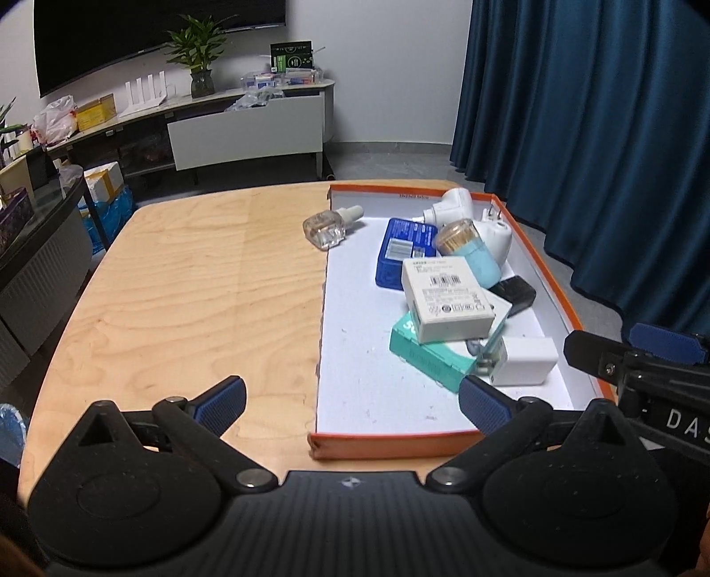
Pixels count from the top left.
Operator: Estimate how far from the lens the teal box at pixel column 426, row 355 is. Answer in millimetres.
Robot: 255 mm
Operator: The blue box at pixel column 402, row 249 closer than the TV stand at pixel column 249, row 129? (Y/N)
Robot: Y
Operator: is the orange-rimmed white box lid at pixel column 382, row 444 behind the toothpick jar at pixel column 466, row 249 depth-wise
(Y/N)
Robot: N
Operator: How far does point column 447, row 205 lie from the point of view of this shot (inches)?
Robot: 15.2 in
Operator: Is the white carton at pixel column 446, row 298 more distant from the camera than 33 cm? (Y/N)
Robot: N
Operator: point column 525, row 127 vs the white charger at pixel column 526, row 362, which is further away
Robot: point column 525, row 127
